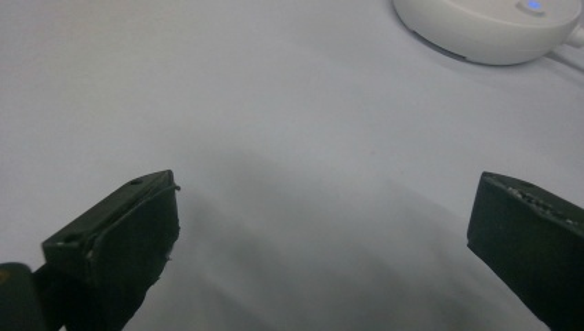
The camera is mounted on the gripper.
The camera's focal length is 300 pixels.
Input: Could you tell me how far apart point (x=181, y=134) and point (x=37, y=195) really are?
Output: approximately 60 mm
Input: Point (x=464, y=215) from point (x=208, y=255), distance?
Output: approximately 111 mm
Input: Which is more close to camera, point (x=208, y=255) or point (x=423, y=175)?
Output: point (x=208, y=255)
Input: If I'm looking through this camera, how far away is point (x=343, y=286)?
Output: approximately 112 mm
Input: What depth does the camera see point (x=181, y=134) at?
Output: approximately 141 mm
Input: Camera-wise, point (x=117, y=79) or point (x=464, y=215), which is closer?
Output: point (x=464, y=215)
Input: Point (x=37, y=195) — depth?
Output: approximately 119 mm
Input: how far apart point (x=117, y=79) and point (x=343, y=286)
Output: approximately 149 mm
